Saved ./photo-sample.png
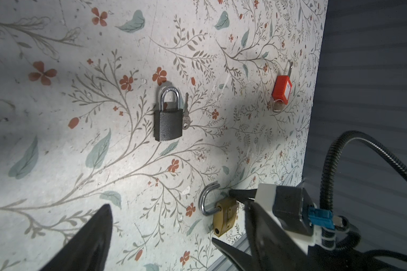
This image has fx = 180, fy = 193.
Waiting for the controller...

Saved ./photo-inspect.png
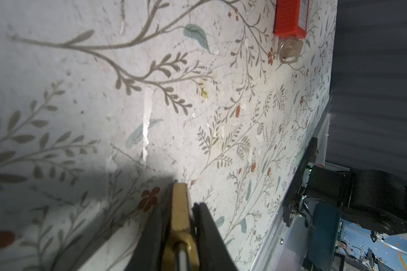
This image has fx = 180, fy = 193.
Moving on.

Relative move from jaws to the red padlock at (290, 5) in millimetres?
111 mm to the right; 95 mm up; 137 mm forward

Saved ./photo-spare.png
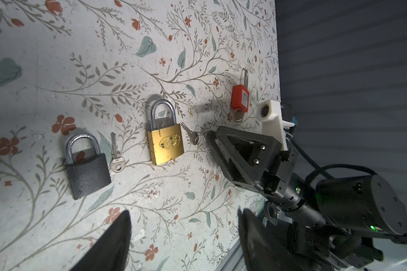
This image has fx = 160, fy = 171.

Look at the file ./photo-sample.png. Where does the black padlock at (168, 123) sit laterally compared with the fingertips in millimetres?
8 mm to the left

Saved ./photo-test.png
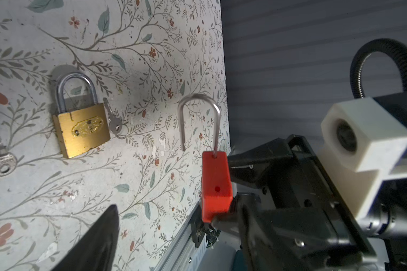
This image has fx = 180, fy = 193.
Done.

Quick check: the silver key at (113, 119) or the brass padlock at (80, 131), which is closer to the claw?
The brass padlock

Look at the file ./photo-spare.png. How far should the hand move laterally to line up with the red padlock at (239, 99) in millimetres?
115 mm to the right

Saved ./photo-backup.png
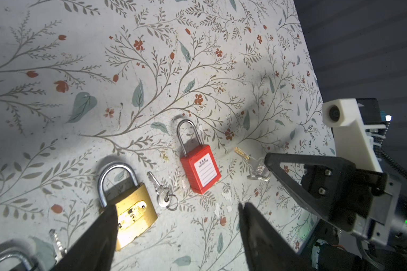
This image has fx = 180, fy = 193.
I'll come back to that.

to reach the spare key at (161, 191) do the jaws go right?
No

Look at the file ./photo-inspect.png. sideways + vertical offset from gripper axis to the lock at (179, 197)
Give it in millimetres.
1 mm to the right; 6 mm up

